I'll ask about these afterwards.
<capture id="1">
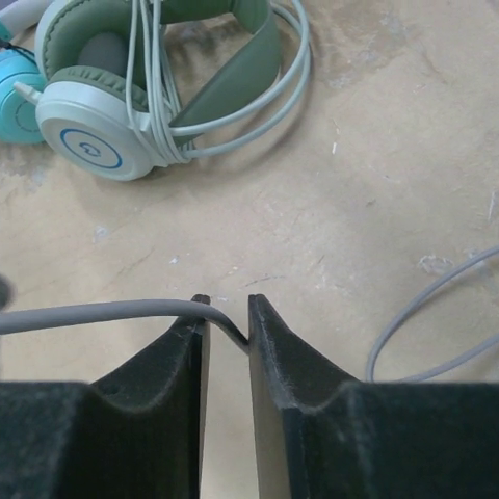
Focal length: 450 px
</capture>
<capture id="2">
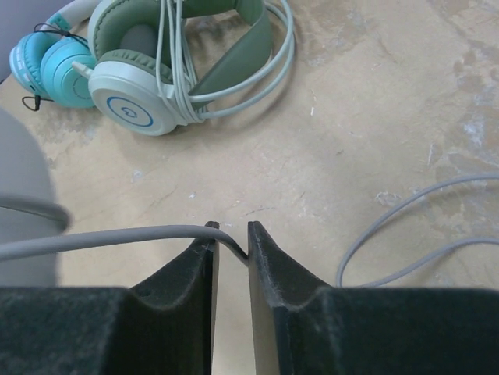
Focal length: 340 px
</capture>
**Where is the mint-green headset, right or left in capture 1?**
left

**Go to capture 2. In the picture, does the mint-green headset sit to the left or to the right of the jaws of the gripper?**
left

